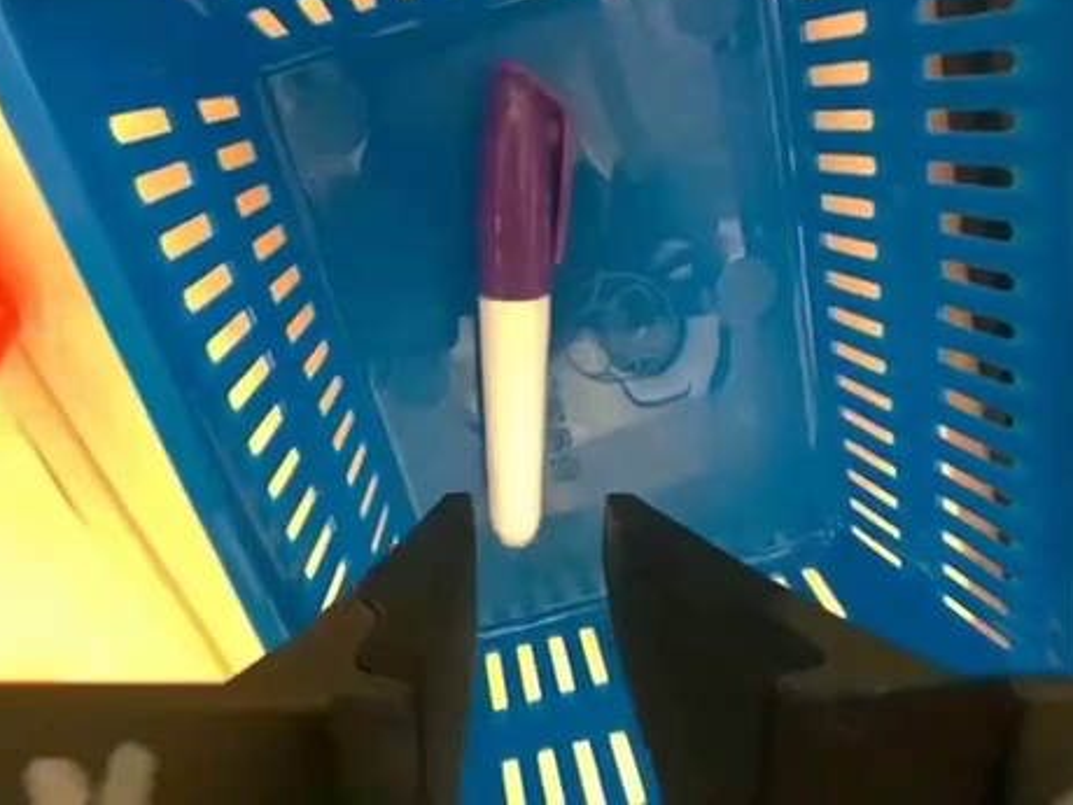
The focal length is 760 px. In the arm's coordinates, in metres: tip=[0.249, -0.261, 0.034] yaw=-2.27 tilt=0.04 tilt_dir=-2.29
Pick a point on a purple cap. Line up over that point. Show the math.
Purple cap: at (528, 143)
Where the gripper would land: (515, 423)
Error right in the image ≈ 0.001 m
Error up in the image ≈ 0.050 m
Image right, in the arm's axes = (cos(yaw), sin(yaw)) = (cos(-2.27), sin(-2.27)) = (-0.644, -0.765)
Image up, in the arm's axes = (-sin(yaw), cos(yaw)) = (0.765, -0.644)
Move = error right × image right + error up × image up = 0.001 × (-0.644, -0.765) + 0.050 × (0.765, -0.644) = (0.038, -0.033) m
Goal = tip + move = (0.249, -0.261) + (0.038, -0.033) = (0.287, -0.294) m
Distance to move = √(0.038² + (-0.033)²) = 0.050 m
Lined up before moving (within 0.02 m)? 0.050 ≥ 0.02, so no
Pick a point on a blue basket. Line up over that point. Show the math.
Blue basket: at (845, 281)
Where the gripper would land: (515, 423)
Error right in the image ≈ 0.058 m
Error up in the image ≈ 0.026 m
Image right, in the arm's axes = (cos(yaw), sin(yaw)) = (cos(-2.27), sin(-2.27)) = (-0.644, -0.765)
Image up, in the arm's axes = (-sin(yaw), cos(yaw)) = (0.765, -0.644)
Move = error right × image right + error up × image up = 0.058 × (-0.644, -0.765) + 0.026 × (0.765, -0.644) = (-0.017, -0.061) m
Goal = tip + move = (0.249, -0.261) + (-0.017, -0.061) = (0.232, -0.322) m
Distance to move = √((-0.017)² + (-0.061)²) = 0.063 m
Lined up before moving (within 0.02 m)? 0.063 ≥ 0.02, so no
